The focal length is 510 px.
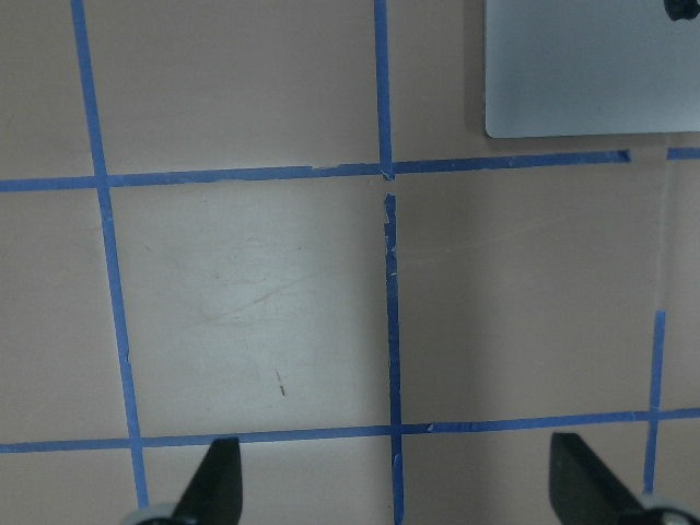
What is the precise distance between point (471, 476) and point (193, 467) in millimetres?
264

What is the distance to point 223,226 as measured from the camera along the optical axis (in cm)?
43.6

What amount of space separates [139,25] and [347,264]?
25.5 centimetres

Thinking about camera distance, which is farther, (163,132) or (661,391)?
(661,391)

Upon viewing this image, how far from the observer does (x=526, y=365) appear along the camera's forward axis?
463 mm

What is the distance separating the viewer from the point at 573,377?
0.466 meters

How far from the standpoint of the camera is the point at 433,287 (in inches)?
17.65

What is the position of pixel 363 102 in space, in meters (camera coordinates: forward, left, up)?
(0.418, -0.009, 0.134)

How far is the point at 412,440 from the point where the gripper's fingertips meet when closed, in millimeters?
336

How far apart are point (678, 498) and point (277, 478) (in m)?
0.390

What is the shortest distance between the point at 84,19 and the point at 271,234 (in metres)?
0.225

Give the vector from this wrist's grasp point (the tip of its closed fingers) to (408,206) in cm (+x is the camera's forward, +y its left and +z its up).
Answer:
(27.4, -3.5, 10.8)

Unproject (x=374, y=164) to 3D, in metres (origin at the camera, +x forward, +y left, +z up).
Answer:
(0.428, -0.018, 0.084)

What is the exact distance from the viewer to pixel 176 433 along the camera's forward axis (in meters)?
0.471

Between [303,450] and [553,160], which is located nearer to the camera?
[553,160]

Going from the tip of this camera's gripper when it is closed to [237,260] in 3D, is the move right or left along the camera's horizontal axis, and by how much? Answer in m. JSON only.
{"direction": "left", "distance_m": 0.112}

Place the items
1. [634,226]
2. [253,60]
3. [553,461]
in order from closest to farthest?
[553,461] < [253,60] < [634,226]

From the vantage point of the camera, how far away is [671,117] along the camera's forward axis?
1.368ft

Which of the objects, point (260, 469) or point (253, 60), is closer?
point (253, 60)

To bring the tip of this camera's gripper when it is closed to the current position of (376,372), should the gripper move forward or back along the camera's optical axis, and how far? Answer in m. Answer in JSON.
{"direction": "forward", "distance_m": 0.302}

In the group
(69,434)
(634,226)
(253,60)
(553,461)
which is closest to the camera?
(553,461)

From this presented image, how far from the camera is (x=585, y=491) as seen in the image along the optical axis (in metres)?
0.123

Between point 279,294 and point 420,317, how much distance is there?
12.7 centimetres

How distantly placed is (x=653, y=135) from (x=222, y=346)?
0.414 meters

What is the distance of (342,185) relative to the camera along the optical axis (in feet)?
1.412

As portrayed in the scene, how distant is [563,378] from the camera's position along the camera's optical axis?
1.528 ft

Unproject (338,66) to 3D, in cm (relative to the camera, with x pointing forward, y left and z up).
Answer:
(41.3, 1.2, 16.1)
